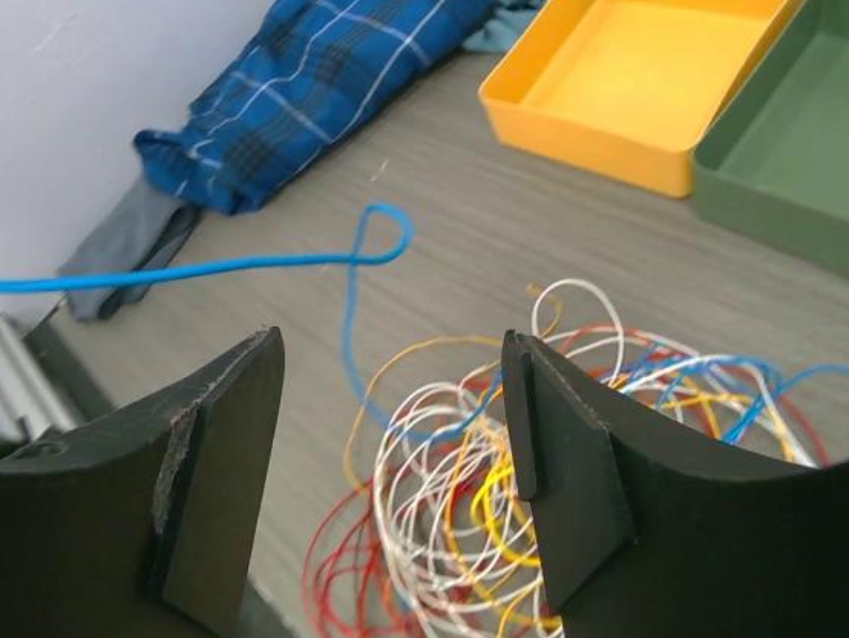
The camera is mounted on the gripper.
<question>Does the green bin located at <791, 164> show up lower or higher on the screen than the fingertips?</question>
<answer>Higher.</answer>
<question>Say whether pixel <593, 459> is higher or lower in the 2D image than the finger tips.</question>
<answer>Lower.</answer>
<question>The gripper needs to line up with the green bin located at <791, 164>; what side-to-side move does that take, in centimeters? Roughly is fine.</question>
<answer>Right 28 centimeters.</answer>
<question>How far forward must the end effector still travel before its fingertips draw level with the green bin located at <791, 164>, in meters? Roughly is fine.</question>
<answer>0.25 meters.</answer>
